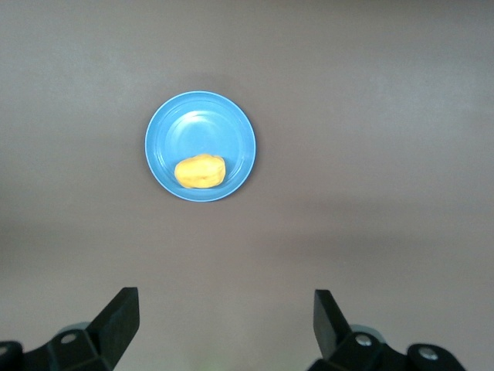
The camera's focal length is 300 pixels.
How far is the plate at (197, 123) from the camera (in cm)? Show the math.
Physical size: about 19.8 cm
Opposite edges: (200, 91), (200, 201)
Size in the image = 201 - 91 = 110 px
Depth = focal length * physical size / size in the image = 300 * 19.8 / 110 = 54.0 cm
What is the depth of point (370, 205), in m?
0.592
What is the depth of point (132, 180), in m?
0.566
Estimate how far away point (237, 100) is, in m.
0.548
